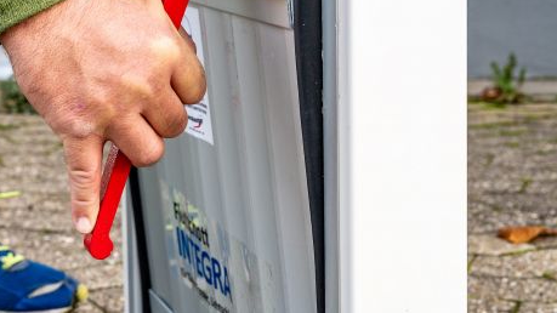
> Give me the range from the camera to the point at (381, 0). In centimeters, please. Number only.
114.8
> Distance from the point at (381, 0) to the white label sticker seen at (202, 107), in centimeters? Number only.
28.3
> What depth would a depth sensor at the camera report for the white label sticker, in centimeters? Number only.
138.8
